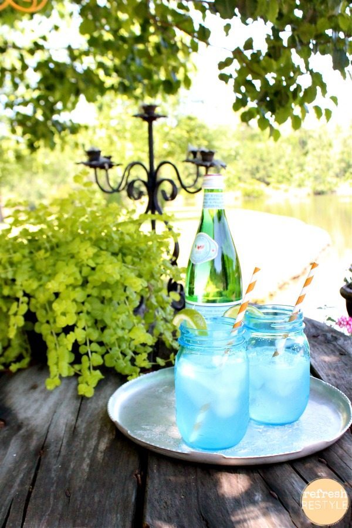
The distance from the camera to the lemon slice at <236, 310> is 74 centimetres.
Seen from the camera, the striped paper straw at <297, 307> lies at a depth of 75 centimetres.
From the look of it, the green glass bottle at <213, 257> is 98 centimetres from the camera.
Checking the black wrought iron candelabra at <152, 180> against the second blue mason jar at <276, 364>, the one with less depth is the second blue mason jar.
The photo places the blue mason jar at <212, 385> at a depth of 70 centimetres.
